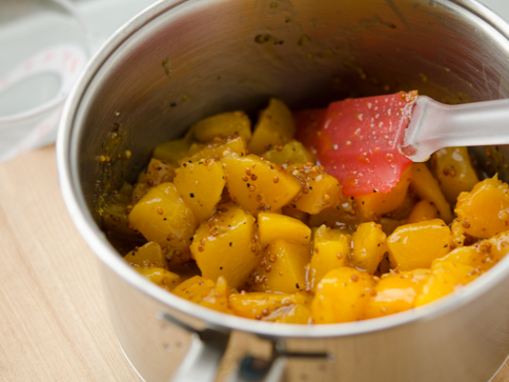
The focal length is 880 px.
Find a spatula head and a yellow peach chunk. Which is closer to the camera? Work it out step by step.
Spatula head: pixel (366, 141), depth ≈ 34.9 cm
Yellow peach chunk: pixel (482, 252), depth ≈ 30.3 cm
Comparison: 30.3 < 34.9
Closer to the camera: yellow peach chunk
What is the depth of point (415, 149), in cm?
33.3
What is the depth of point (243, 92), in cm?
37.8
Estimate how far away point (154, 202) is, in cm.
32.9
